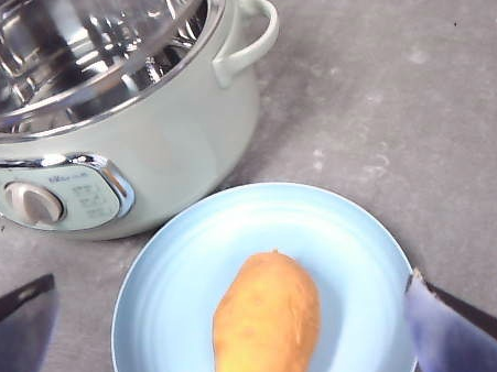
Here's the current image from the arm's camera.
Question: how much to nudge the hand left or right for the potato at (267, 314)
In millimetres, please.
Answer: 19mm to the right

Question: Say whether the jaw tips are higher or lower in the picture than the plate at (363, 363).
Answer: higher

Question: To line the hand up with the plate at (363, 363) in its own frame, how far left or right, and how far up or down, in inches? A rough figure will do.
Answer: 3in to the right and 5in down

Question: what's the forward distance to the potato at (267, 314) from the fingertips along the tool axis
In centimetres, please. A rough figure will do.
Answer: 12cm

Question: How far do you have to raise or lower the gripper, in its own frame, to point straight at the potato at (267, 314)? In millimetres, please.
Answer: 94mm down

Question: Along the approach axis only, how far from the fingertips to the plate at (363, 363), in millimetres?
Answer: 133mm

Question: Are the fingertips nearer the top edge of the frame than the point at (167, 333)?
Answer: yes

